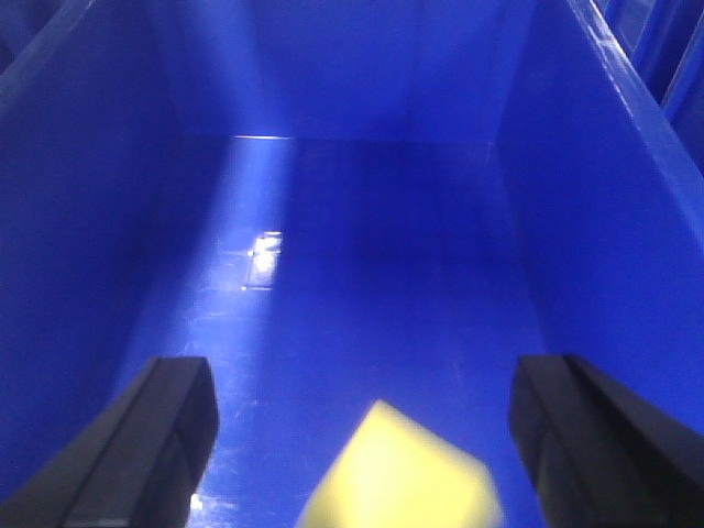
Please tell me the depth of the spot at pixel (254,155) as seen from the camera.
Answer: The spot at pixel (254,155) sits about 51.8 centimeters away.
Which of the two, the blue bin at (363,275) or the spot at pixel (475,378), is further from the camera?
Answer: The blue bin at (363,275) is more distant.
how far away is the spot at pixel (174,330) from the camera in this shot
Answer: I'd say 38.3 centimeters.
How far is it from the spot at pixel (475,378) over to the blue bin at (363,275)?
Answer: ~11.4 centimeters
Tell me the distance between the camera and the spot at pixel (238,232).
Answer: Roughly 45.1 centimeters from the viewpoint.
